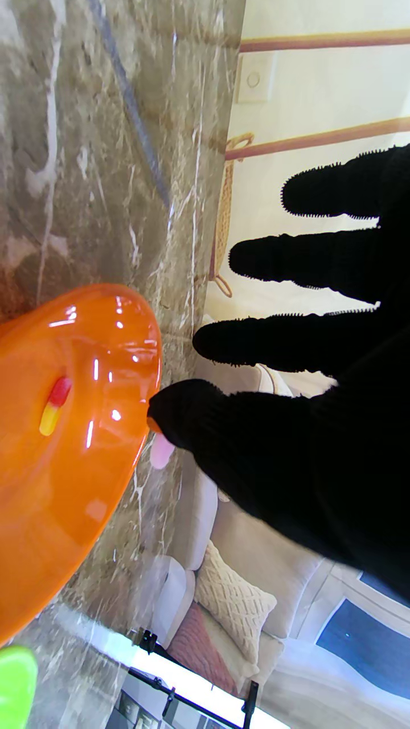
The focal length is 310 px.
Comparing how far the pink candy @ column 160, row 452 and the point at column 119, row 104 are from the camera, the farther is the pink candy @ column 160, row 452.
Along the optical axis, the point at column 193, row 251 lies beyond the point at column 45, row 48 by 22.0 centimetres.
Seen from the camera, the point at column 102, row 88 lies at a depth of 15.7 centimetres.
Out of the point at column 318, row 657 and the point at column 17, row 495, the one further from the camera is the point at column 318, row 657.
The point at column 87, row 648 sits 36.0 centimetres from the camera.
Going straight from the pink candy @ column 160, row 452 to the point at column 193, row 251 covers 26.2 centimetres.
